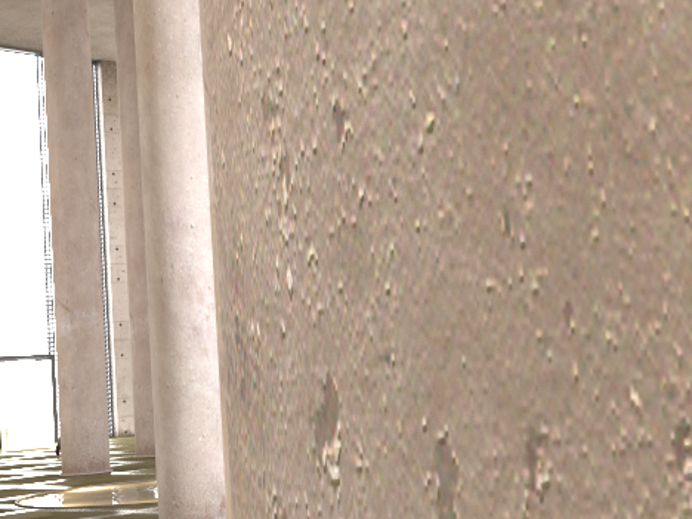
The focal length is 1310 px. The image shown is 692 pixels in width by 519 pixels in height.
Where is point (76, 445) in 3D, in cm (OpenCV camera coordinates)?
(-445, 308, 2205)

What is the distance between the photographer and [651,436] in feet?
3.28

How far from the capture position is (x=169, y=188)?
13.2 meters

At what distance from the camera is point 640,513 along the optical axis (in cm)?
100

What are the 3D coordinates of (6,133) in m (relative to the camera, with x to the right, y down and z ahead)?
(-8.86, -3.29, 34.87)

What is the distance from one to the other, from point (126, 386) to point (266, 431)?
3614 centimetres

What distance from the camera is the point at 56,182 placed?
22458mm

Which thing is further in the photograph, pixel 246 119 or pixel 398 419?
pixel 246 119

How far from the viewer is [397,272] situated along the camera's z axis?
3.54 ft

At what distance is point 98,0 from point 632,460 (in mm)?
31670

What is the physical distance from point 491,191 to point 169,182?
40.4 ft

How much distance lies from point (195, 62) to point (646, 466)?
12.7 meters

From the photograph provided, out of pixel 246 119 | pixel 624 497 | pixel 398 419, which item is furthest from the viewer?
pixel 246 119

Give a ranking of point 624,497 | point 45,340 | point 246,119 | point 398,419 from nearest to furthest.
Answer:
point 624,497 < point 398,419 < point 246,119 < point 45,340

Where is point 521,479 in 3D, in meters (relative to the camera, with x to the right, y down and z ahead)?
(0.14, 0.17, 1.02)

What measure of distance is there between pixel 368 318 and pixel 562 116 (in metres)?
0.23

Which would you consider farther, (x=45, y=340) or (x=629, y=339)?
(x=45, y=340)

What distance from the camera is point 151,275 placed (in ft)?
43.6

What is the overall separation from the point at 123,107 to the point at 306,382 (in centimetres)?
2581

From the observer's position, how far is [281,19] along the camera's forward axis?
1172mm

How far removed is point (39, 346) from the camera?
35.0m

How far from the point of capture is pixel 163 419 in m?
13.1

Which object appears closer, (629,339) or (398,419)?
(629,339)
